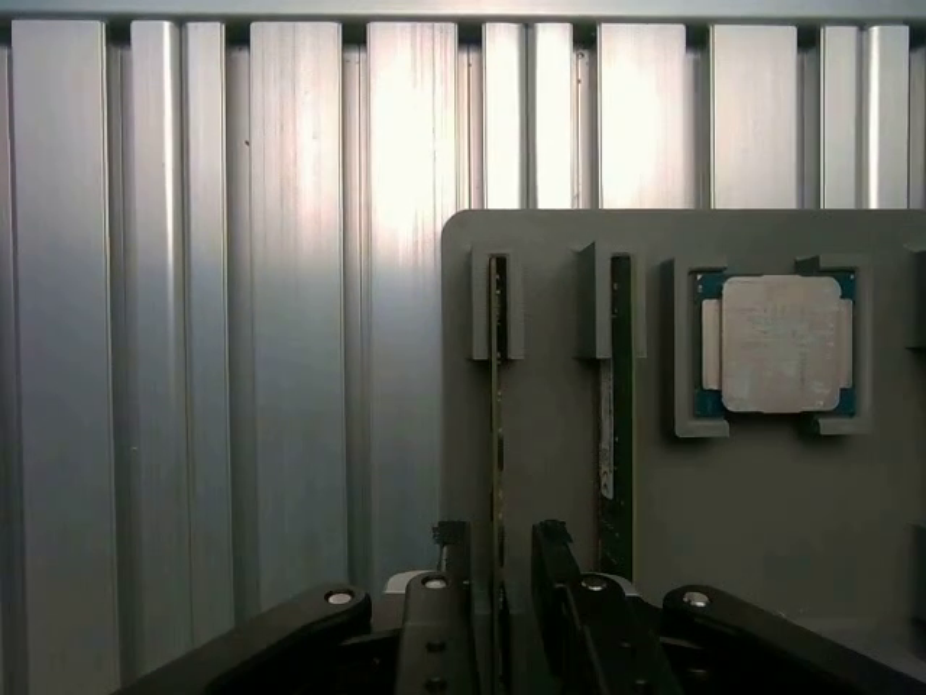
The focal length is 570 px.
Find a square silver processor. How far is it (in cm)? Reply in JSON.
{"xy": [783, 332], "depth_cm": 17.7}
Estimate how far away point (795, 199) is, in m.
0.198
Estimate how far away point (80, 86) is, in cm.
19.2
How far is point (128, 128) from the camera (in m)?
0.194
